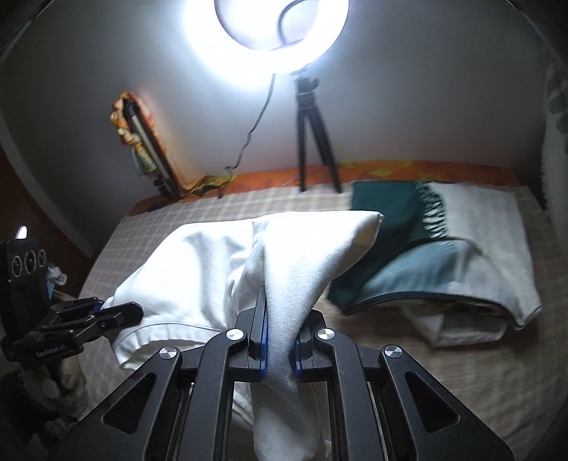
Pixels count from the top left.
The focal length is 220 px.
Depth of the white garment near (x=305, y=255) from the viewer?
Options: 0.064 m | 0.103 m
0.103 m
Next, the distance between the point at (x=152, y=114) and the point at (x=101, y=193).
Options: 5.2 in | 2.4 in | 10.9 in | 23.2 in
23.2 in
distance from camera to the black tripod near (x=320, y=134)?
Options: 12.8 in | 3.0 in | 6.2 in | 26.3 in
12.8 in
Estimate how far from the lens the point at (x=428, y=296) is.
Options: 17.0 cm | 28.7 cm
17.0 cm
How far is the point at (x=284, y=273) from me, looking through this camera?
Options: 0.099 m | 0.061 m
0.099 m
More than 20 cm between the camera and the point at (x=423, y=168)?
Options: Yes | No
Yes
